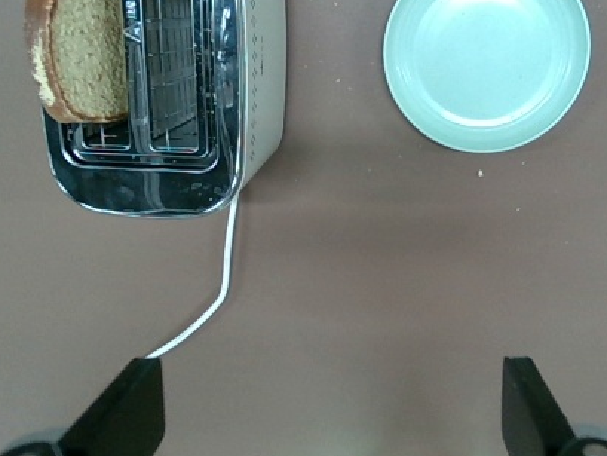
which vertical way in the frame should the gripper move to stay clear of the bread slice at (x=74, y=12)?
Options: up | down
down
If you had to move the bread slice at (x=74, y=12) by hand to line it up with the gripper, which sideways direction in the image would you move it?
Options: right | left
right
